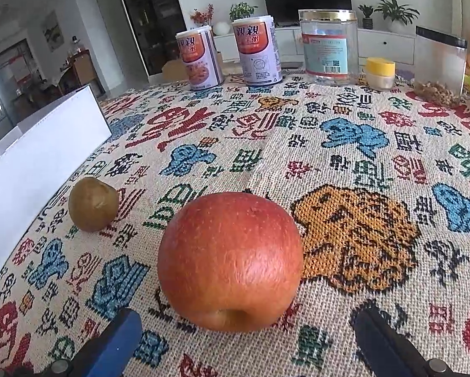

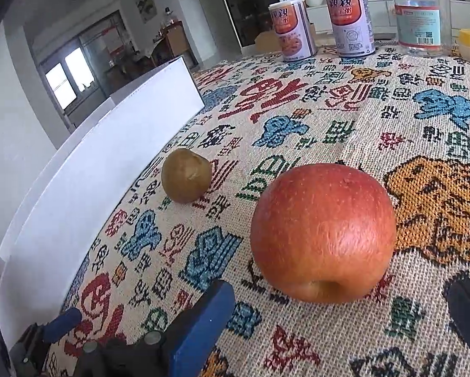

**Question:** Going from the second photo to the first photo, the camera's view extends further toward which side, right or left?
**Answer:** Right.

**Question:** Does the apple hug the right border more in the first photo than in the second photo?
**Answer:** No.

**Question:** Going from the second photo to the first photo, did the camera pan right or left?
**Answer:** Right.

